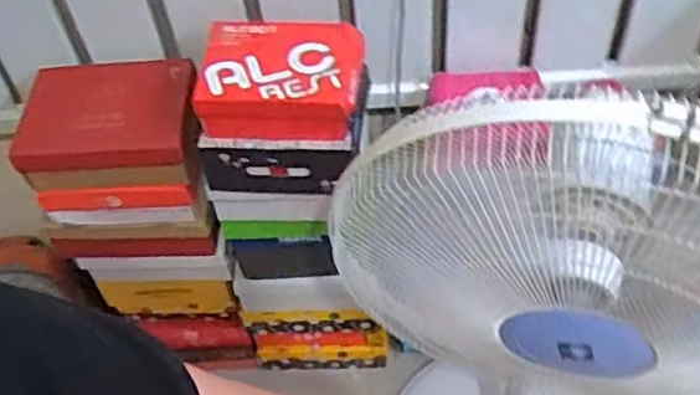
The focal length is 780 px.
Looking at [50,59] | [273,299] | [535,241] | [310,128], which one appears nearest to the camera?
[535,241]

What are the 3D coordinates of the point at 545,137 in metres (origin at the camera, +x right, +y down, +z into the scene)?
(0.145, -0.045, 0.581)

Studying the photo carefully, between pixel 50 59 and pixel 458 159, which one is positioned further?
pixel 50 59

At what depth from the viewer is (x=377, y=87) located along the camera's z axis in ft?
4.15

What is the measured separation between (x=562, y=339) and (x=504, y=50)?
659 millimetres

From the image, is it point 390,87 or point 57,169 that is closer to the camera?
point 57,169

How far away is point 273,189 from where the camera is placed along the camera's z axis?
3.755 feet

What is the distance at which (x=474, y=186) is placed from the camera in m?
0.62

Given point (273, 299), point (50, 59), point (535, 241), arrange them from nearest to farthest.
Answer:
point (535, 241), point (50, 59), point (273, 299)

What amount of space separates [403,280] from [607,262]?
20.6 centimetres

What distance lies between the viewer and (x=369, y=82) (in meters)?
1.24

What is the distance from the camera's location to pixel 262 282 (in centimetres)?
140.2

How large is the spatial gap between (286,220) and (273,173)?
132 mm

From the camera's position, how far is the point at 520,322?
2.329 ft

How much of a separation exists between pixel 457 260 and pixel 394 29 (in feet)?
1.90

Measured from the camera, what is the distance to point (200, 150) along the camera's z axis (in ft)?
3.56

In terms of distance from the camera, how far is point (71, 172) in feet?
3.70

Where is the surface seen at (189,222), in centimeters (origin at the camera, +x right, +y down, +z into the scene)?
(-25.4, 4.0, 123.5)

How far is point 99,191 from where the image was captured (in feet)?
3.83

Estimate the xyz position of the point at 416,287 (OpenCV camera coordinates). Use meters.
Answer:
(0.069, 0.094, 0.825)

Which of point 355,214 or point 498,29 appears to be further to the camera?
point 498,29

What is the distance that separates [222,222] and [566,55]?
0.62m

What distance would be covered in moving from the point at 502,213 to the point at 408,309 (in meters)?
0.26
